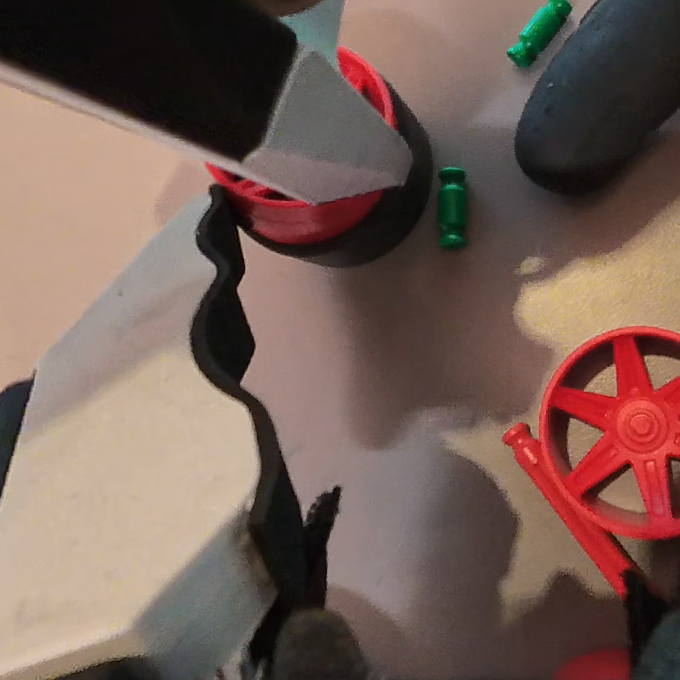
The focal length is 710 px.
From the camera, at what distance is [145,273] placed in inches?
4.39

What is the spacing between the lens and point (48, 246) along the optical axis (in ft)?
0.650

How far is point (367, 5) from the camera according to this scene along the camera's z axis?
0.546ft

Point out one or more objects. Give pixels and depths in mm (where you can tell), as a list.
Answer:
- loose red hub (643, 434): 129 mm
- black tyre (413, 201)

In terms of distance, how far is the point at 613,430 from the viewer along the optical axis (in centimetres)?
13.1

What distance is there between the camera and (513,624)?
0.485 feet
